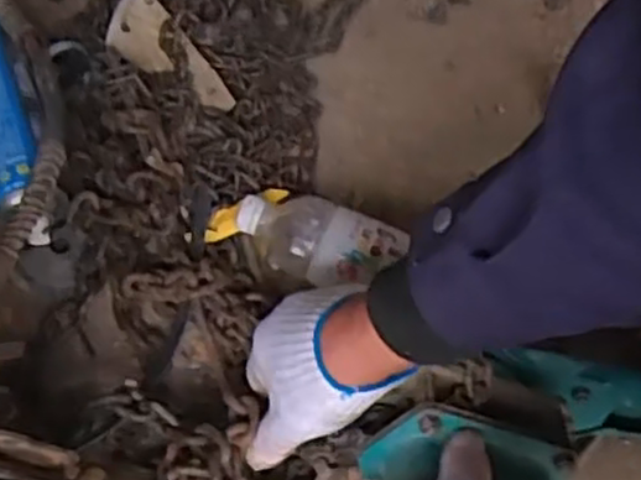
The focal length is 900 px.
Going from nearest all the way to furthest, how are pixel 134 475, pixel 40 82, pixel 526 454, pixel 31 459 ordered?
pixel 31 459
pixel 526 454
pixel 134 475
pixel 40 82

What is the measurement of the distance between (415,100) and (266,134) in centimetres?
14.5

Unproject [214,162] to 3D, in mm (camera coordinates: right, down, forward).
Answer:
(-86, -62, 729)

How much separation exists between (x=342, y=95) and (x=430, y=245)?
37.1 cm

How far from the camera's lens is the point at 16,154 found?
0.703 m

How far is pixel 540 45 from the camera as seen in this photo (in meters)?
0.851

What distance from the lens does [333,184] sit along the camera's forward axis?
764 millimetres

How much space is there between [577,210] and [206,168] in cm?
39.3

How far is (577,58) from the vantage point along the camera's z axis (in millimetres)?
382

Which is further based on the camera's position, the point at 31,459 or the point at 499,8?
the point at 499,8

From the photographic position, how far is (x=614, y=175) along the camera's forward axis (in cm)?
38.0

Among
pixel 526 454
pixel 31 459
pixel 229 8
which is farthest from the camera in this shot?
pixel 229 8

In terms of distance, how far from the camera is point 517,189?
40.1 centimetres

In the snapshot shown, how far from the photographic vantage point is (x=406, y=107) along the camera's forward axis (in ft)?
2.688

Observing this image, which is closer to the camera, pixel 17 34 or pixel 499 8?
pixel 17 34

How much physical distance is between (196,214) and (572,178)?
0.390 meters

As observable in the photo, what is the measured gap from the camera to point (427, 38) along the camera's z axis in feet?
2.794

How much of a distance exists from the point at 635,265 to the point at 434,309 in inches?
4.22

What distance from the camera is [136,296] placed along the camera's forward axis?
0.694 metres

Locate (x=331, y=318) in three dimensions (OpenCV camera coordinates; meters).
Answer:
(0.006, 0.047, 0.542)

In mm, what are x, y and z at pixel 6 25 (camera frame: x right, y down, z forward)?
(-271, -185, 766)

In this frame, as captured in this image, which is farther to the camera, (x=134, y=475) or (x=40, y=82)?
(x=40, y=82)

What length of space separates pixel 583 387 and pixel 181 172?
345mm
